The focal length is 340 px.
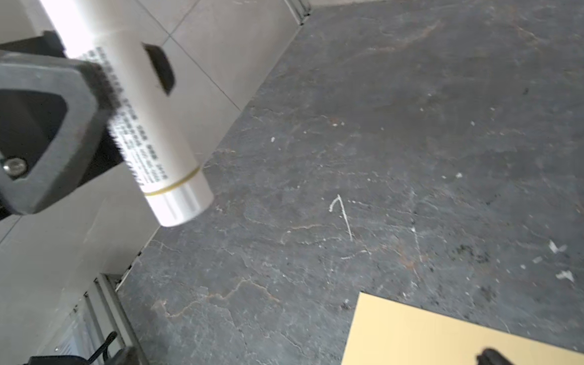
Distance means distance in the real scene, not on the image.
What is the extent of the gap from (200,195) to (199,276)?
0.431m

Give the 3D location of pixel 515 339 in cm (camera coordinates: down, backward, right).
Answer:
(12.3, -27.4, 18.7)

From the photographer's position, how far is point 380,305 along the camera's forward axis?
0.352m

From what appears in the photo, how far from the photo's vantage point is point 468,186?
359 mm

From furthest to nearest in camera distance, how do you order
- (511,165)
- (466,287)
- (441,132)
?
(441,132), (511,165), (466,287)

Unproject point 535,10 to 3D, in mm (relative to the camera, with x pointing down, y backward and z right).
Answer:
(-213, -419, 322)

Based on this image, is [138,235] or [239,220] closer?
[239,220]

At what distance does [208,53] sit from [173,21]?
0.088 metres

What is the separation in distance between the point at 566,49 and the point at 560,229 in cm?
21.5

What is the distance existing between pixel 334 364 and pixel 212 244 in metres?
0.286

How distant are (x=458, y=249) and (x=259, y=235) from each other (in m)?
0.280

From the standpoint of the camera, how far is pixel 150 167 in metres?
0.134

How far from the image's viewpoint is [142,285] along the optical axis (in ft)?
2.014

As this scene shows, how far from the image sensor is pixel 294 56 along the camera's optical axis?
2.346ft

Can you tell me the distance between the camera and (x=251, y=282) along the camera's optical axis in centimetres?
47.4

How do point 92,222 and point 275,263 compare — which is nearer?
point 275,263

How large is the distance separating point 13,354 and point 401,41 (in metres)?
0.880

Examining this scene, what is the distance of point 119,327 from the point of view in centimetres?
58.6

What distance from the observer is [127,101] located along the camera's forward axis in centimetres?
12.4

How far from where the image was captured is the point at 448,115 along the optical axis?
0.418 metres

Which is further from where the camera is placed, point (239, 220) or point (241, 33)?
point (241, 33)

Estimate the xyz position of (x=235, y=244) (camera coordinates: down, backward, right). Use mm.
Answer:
(90, -529, -86)

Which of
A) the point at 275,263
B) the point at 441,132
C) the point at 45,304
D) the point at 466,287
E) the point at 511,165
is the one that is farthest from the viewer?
the point at 45,304
